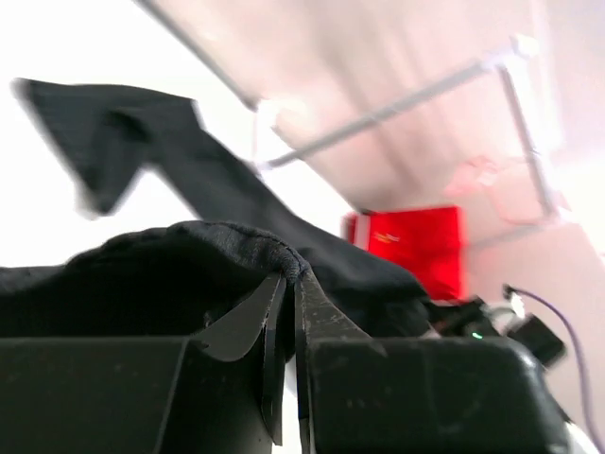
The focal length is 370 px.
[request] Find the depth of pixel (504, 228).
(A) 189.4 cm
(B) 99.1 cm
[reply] (B) 99.1 cm
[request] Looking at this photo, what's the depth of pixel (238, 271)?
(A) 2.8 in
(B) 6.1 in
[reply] (B) 6.1 in
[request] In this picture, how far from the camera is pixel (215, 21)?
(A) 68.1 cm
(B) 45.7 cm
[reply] (A) 68.1 cm
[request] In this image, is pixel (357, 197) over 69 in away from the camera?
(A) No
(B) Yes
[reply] (A) No
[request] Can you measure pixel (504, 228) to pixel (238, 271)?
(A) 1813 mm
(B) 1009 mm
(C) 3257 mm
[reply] (B) 1009 mm
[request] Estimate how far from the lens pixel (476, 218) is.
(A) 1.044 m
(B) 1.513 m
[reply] (A) 1.044 m
